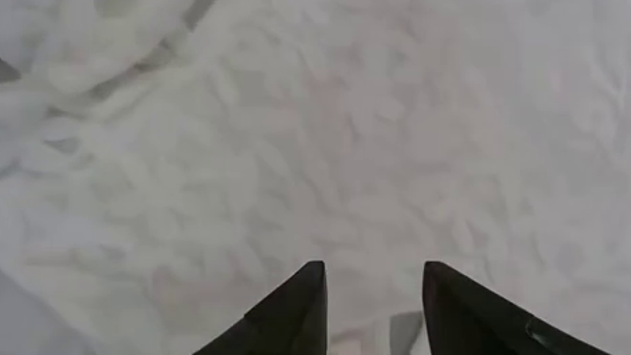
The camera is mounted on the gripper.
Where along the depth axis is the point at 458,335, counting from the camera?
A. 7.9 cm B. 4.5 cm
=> A
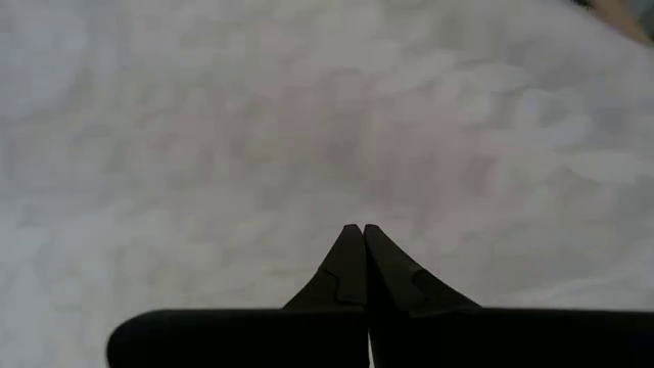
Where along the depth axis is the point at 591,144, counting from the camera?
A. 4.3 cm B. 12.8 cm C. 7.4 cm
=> B
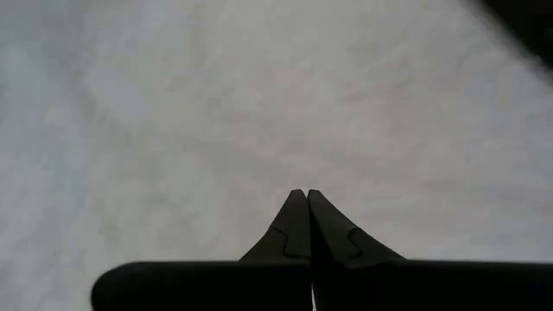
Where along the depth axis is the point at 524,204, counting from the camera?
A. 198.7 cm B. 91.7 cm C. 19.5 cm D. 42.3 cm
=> C
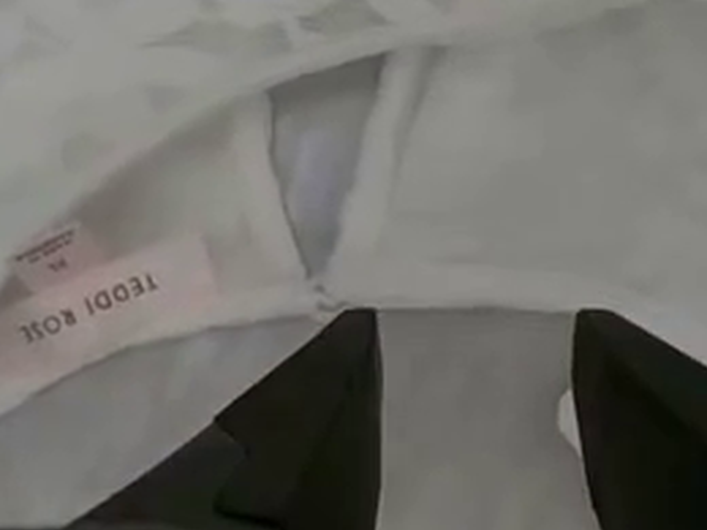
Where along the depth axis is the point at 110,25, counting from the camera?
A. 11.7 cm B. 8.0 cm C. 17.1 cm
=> C
